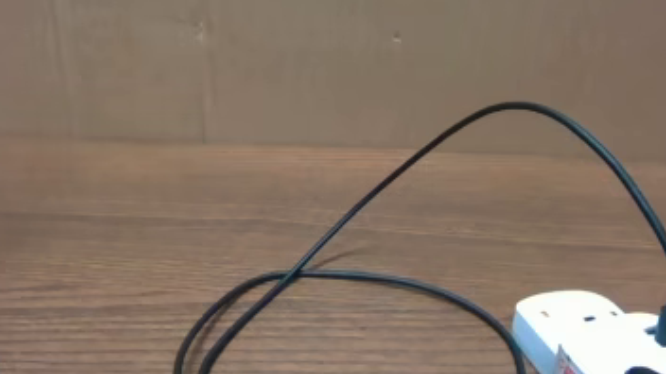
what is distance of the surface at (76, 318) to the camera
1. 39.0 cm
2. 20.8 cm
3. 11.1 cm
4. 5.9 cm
1.
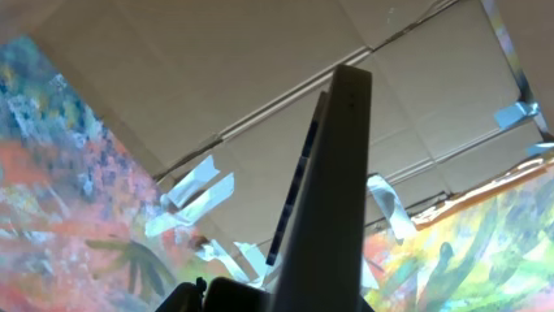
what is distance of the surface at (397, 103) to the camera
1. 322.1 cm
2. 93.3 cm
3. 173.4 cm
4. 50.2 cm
2.
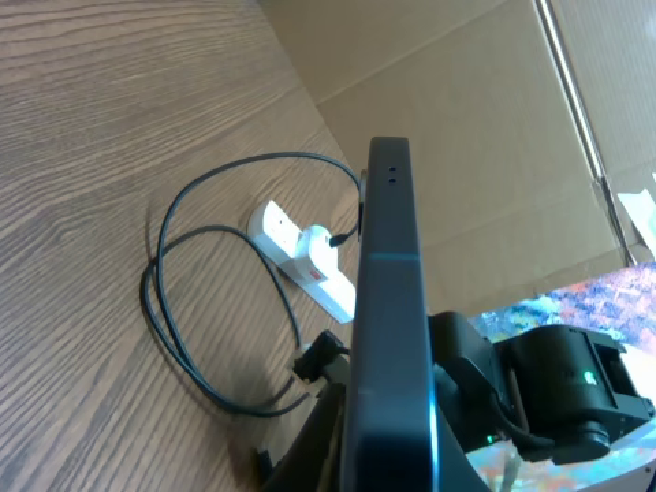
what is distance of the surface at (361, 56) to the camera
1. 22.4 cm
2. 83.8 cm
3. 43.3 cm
2.
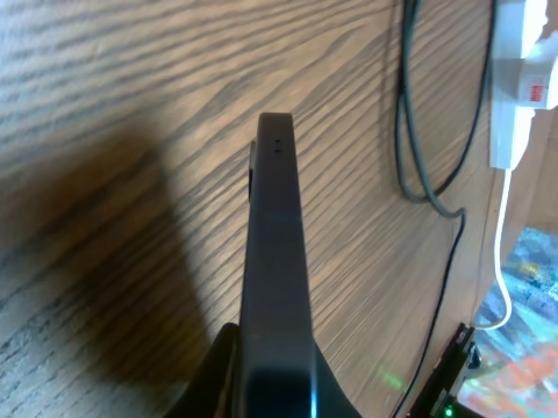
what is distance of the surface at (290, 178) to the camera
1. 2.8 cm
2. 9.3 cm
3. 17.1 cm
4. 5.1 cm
2.
